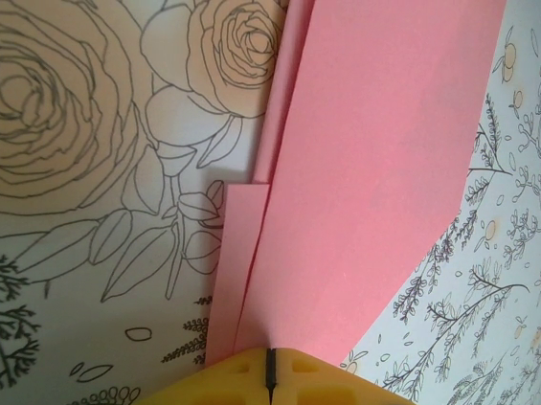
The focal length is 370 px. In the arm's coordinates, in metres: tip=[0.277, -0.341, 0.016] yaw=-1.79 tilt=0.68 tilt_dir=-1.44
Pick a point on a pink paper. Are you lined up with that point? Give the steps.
Pink paper: pixel (394, 71)
Going straight down, the gripper lands at: (264, 362)
Error right in the picture: about 0.043 m
Error up in the picture: about 0.073 m
Picture right, in the arm's axes = (cos(yaw), sin(yaw)) = (cos(-1.79), sin(-1.79)) = (-0.217, -0.976)
Picture up, in the arm's axes = (-sin(yaw), cos(yaw)) = (0.976, -0.217)
Move = error right * picture right + error up * picture up = 0.043 * (-0.217, -0.976) + 0.073 * (0.976, -0.217) = (0.062, -0.058) m
New position = tip + move = (0.277, -0.341) + (0.062, -0.058) = (0.339, -0.399) m
Distance to move = sqrt(0.062^2 + (-0.058)^2) = 0.085 m
Lined up (within 0.02 m)? 0.085 >= 0.02, so no
